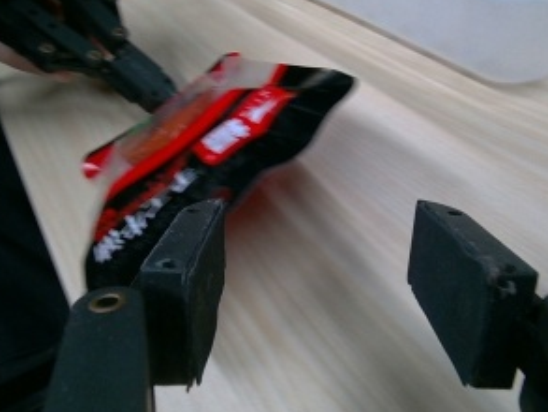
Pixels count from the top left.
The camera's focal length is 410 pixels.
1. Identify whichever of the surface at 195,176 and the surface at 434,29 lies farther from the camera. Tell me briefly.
The farther one is the surface at 434,29.
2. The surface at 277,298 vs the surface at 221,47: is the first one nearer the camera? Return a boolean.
true
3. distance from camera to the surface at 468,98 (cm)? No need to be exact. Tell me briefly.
It's about 18 cm away.
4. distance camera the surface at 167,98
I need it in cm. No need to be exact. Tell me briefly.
It's 23 cm away.
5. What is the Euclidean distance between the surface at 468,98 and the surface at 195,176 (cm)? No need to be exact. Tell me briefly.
Somewhere around 13 cm.
